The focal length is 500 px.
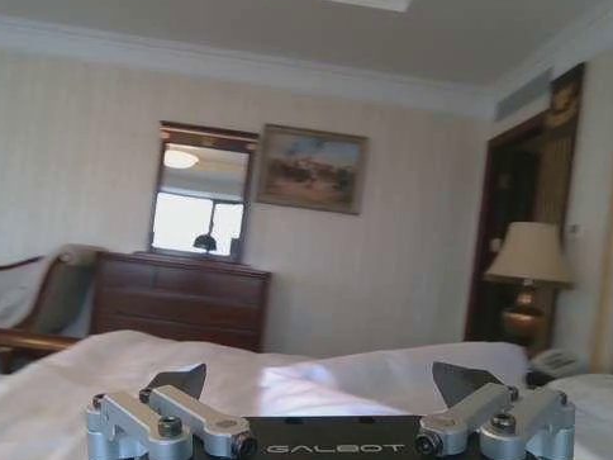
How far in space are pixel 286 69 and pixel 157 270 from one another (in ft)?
5.886

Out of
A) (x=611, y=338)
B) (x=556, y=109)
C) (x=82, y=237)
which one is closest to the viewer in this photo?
(x=611, y=338)

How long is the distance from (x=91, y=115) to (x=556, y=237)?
125.18 inches

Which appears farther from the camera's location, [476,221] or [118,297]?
[476,221]

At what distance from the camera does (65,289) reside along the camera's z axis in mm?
3075

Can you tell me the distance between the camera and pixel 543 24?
2920 millimetres

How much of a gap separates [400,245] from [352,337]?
79.2 cm

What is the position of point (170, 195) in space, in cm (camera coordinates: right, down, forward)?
(-99.9, -24.9, 366.4)

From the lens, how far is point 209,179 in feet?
12.133

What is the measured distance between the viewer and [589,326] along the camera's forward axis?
94.30 inches

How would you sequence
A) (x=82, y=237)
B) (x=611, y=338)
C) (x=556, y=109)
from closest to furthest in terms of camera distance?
(x=611, y=338) < (x=556, y=109) < (x=82, y=237)

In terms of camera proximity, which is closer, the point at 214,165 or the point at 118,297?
the point at 118,297

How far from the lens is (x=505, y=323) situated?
258.6 cm

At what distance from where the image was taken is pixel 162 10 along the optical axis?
3.253 m

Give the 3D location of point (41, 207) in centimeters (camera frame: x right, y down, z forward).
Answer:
(-193.5, -16.6, 359.6)

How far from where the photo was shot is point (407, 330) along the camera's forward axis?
3.794 m

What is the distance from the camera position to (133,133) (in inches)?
145.47

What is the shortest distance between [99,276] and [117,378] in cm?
212.8

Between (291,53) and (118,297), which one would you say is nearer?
(118,297)

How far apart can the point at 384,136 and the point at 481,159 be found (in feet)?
2.567

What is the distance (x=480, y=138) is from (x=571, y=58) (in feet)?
3.463

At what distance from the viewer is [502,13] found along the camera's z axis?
2860 millimetres

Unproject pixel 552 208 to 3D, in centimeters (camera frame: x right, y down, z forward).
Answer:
(138.4, -11.9, 284.8)
